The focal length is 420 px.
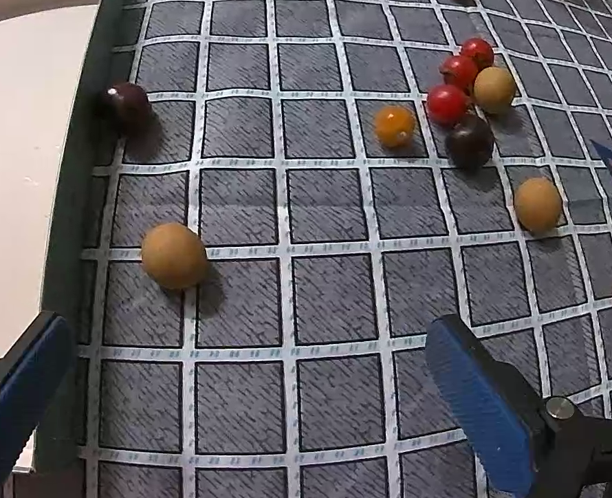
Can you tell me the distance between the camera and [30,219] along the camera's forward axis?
0.166m

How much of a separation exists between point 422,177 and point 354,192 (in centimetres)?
3.7

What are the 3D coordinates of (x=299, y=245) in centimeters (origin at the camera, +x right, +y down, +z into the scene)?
(-0.3, -0.1, 18.0)

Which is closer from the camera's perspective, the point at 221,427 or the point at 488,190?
the point at 221,427

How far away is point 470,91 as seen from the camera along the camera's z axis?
0.217m

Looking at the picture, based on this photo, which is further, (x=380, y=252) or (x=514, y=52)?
(x=514, y=52)

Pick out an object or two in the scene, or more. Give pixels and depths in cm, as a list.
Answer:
- dark-rimmed tray (78,164): 15.8 cm

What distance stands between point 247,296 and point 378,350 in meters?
0.058

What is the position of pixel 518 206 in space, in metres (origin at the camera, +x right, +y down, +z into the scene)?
(0.104, -0.018, 0.188)

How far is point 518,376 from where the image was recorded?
3.25 inches

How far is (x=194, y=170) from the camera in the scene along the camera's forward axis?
0.186m

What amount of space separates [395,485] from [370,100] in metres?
0.184

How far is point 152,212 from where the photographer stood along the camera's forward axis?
17.7 centimetres

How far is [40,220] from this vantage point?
16.7cm

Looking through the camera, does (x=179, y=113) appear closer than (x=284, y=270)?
No

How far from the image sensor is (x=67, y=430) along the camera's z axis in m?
0.134

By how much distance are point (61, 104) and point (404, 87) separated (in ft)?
0.622

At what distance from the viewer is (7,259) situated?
158 mm
